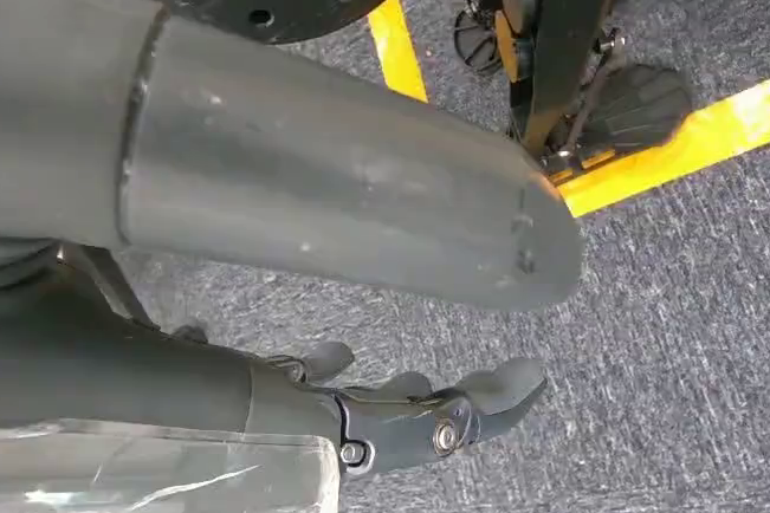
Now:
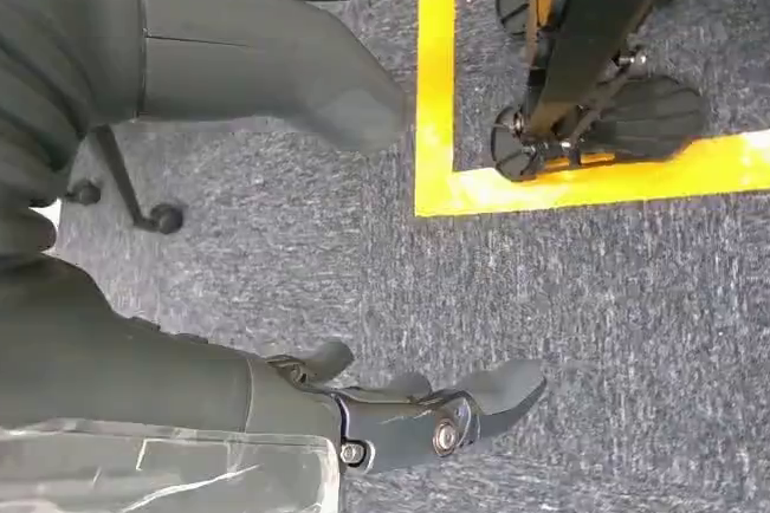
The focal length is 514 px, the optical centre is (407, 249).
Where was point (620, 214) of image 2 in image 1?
[638, 206]
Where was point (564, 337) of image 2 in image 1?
[622, 346]
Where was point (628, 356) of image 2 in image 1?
[695, 346]
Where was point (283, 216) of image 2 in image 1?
[303, 306]
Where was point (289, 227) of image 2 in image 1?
[311, 315]
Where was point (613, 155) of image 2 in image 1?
[612, 152]
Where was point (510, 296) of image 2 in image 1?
[553, 319]
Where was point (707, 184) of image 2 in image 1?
[716, 153]
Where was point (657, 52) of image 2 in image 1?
[622, 46]
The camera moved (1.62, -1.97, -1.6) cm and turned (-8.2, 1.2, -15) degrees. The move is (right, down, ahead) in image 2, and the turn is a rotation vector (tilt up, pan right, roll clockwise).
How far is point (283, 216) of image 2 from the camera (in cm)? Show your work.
In image 1: (303, 306)
Lens distortion: small
With the camera's turn undone = (303, 306) rotated by (8.2, -1.2, 15) degrees = (290, 203)
Parallax in y = 203 - 216 = -13 px
Pixels from centre = 203 - 249 = -46 px
Depth = (focal length × move down - pixels from centre × move ahead) / parallax = (514 × (-1.97) - (-46) × (-1.6)) / (-13) = (-1012.58 - 73.6) / (-13) = -1086.18 / (-13) = 83.6 cm
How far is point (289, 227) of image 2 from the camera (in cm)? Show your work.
In image 1: (311, 315)
Lens distortion: small
With the camera's turn undone = (311, 315) rotated by (8.2, -1.2, 15) degrees = (296, 214)
Parallax in y = 214 - 227 = -13 px
Pixels from centre = 214 - 249 = -35 px
Depth = (focal length × move down - pixels from centre × move ahead) / parallax = (514 × (-1.97) - (-35) × (-1.6)) / (-13) = (-1012.58 - 56) / (-13) = -1068.58 / (-13) = 82.2 cm
